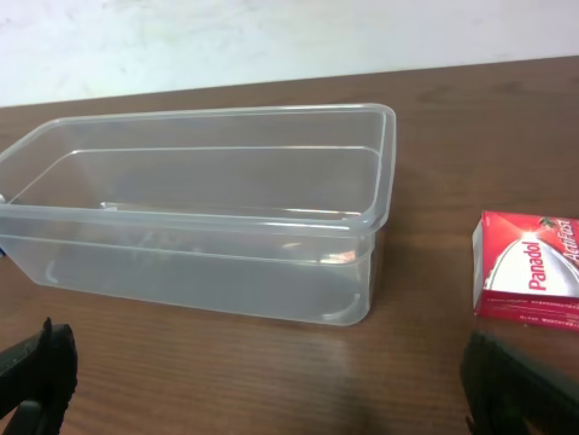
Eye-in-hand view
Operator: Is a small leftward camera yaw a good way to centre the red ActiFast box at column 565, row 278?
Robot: no
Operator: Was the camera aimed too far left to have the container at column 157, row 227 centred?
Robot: no
